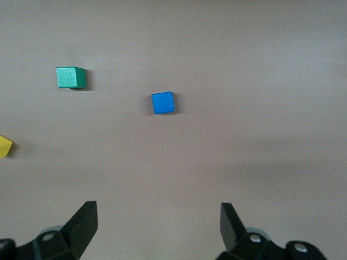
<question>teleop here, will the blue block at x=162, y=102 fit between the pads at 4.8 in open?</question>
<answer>Yes</answer>
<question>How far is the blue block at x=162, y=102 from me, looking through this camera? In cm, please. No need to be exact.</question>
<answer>52 cm</answer>
